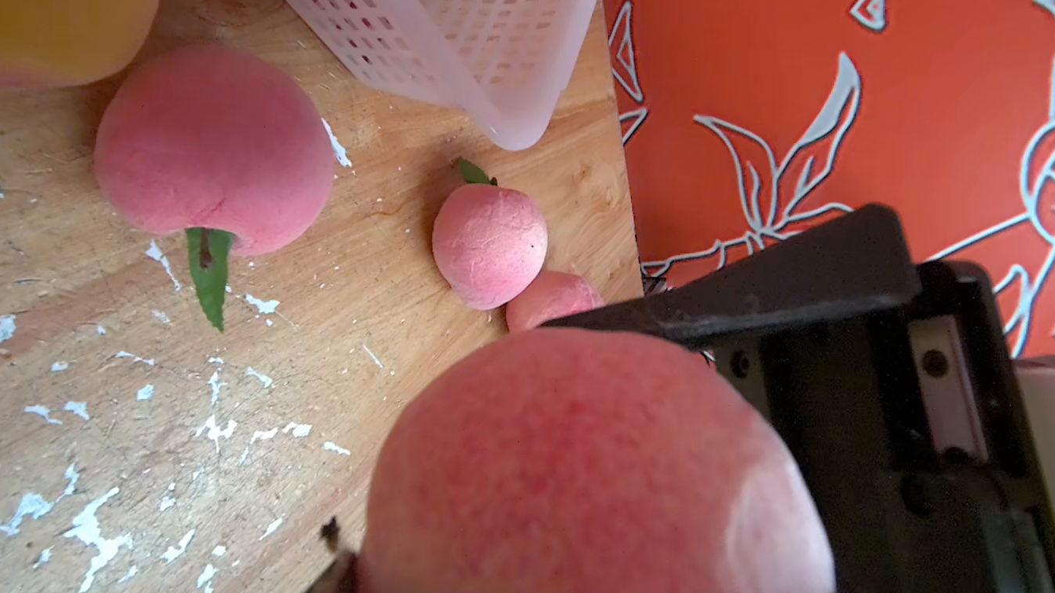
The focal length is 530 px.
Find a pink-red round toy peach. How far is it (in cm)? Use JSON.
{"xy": [596, 555], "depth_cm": 6.5}
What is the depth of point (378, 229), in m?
0.317
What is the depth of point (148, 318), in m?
0.216
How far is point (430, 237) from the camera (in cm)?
35.4
